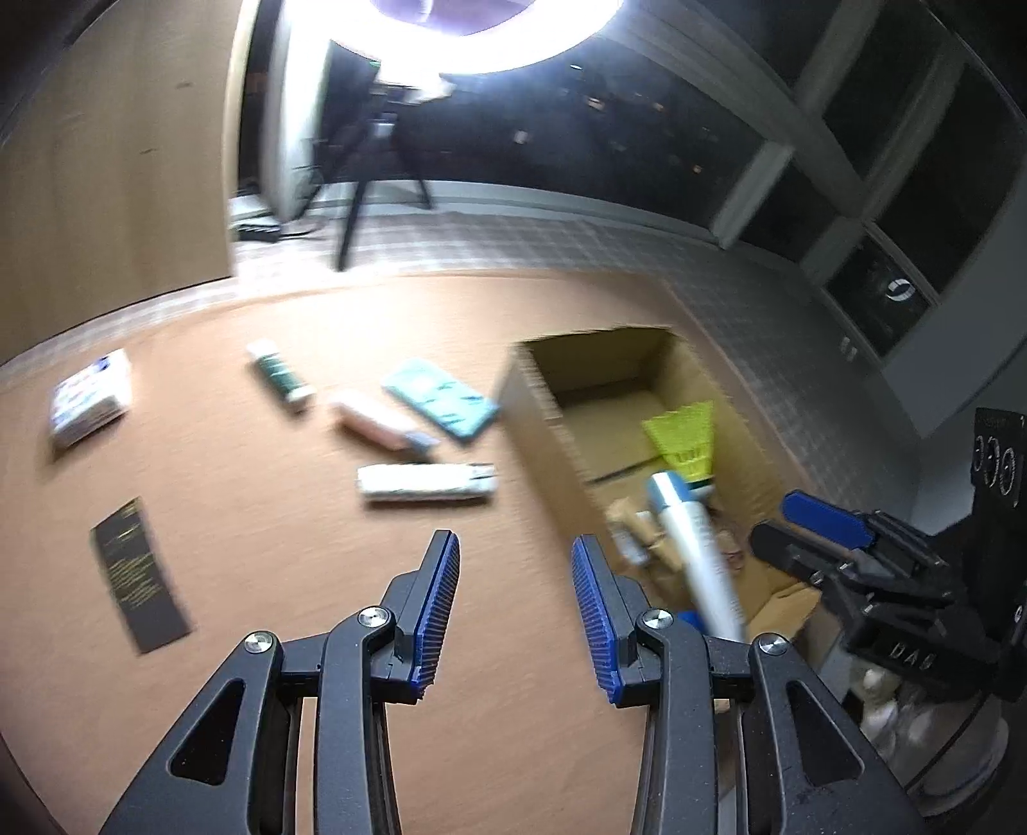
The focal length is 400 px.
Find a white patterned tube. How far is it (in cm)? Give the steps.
Location: (428, 481)
Edge pixels: (356, 484), (497, 482)
Size in pixels = √((497 − 356)² + (484 − 482)²) = 141 px
Actual size ≈ 8.7 cm
Distance = focal length × actual size / size in pixels = 400 × 8.7 / 141 = 24.7 cm
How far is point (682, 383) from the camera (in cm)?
32.3
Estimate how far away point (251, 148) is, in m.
0.282
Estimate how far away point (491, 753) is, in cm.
16.6
